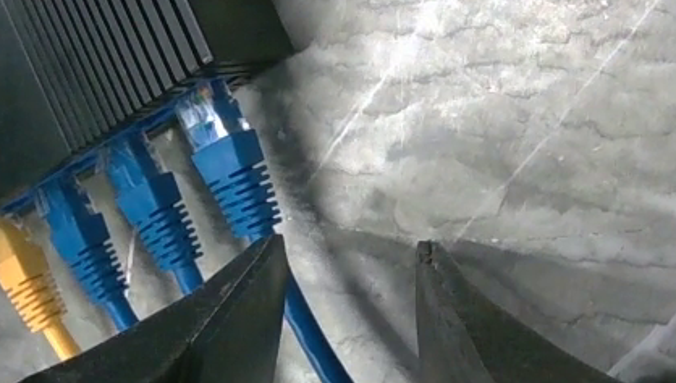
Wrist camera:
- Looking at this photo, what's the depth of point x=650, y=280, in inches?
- Roughly 5.1 inches from the viewpoint.
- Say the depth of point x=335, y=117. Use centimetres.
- Approximately 16.0 centimetres.
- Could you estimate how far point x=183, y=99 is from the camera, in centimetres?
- Estimated at 15.3 centimetres.
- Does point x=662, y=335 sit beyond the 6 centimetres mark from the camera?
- yes
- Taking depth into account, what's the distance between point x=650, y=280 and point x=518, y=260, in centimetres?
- My estimate is 2.6 centimetres.
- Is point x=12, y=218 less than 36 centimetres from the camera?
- yes
